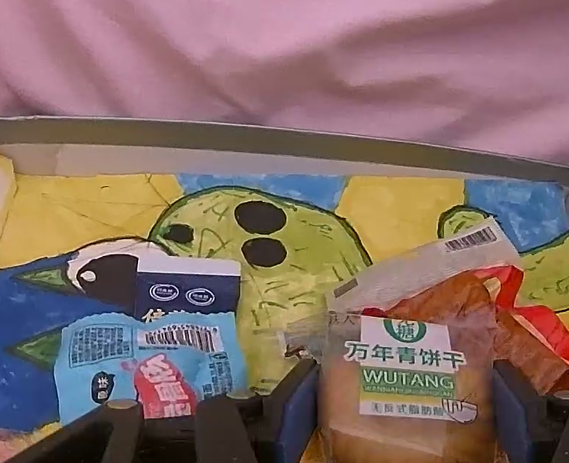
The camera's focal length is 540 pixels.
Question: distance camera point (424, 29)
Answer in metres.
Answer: 0.258 metres

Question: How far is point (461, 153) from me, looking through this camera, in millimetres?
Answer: 284 millimetres

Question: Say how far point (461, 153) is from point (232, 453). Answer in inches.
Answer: 9.4 inches

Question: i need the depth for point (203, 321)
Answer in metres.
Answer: 0.191 metres

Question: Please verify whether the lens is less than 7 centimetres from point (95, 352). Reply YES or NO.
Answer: NO

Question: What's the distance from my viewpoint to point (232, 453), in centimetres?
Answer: 8.3 centimetres

